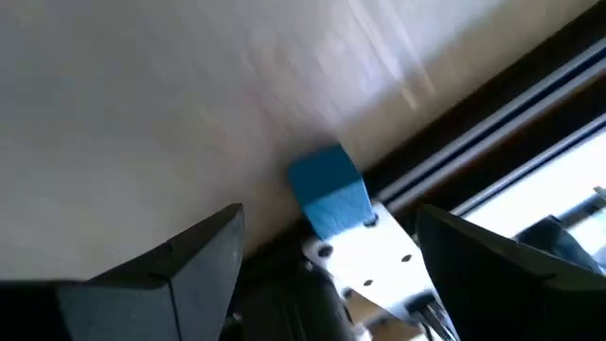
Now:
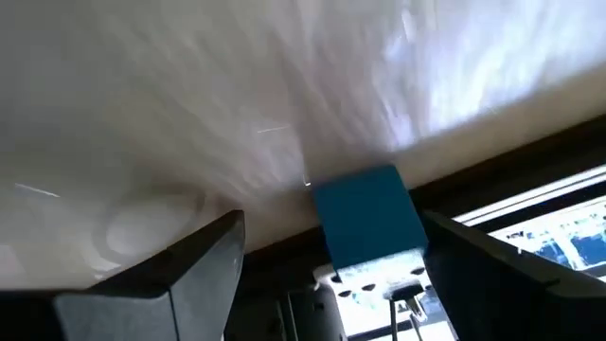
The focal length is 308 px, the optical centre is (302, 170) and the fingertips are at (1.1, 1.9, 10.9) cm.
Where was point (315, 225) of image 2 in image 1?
[298, 210]
